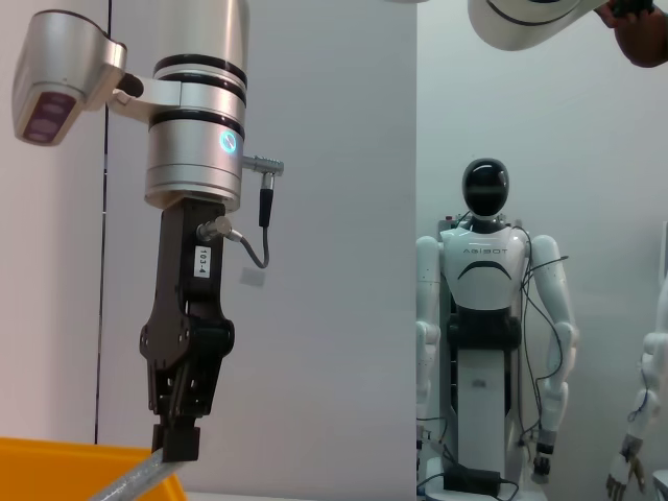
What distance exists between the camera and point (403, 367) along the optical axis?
0.76 meters

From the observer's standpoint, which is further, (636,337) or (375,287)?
(636,337)

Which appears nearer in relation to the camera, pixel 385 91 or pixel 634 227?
pixel 385 91

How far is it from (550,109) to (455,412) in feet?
4.05

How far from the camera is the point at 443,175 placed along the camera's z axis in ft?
8.46

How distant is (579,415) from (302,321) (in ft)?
6.77

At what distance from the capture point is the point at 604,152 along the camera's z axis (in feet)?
8.17

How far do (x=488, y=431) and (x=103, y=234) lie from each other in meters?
1.84

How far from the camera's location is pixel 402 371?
0.75 metres

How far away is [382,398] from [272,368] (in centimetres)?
13.5

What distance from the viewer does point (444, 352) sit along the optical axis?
7.754 ft

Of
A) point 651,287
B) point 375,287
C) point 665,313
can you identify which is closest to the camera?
point 375,287

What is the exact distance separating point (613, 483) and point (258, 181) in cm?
207.6

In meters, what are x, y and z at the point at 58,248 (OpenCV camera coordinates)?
(-0.304, -0.005, 0.727)

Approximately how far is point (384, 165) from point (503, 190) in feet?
4.80

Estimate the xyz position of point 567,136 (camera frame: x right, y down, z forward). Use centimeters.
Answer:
(94.0, -45.9, 250.9)

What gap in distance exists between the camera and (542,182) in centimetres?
252.0

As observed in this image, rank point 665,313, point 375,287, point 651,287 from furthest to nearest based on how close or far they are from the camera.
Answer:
point 651,287, point 665,313, point 375,287

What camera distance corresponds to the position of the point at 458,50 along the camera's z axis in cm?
256.0

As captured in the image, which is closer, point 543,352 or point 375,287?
point 375,287

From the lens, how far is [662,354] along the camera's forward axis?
6.995ft

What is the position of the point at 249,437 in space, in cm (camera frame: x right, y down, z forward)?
(-9.2, 22.2, 76.7)

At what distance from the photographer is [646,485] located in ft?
7.94
